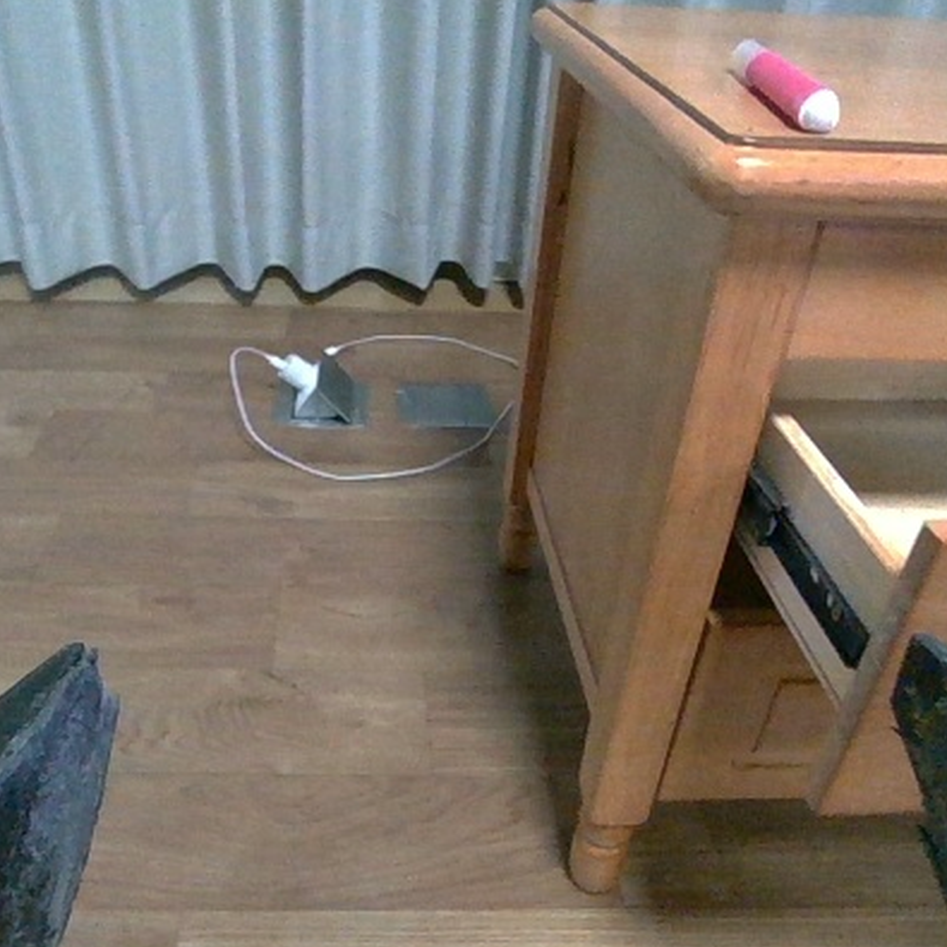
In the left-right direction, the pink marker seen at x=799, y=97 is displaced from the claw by 0.148 metres to the right.
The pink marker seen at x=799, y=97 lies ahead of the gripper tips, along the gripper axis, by 0.319 metres.
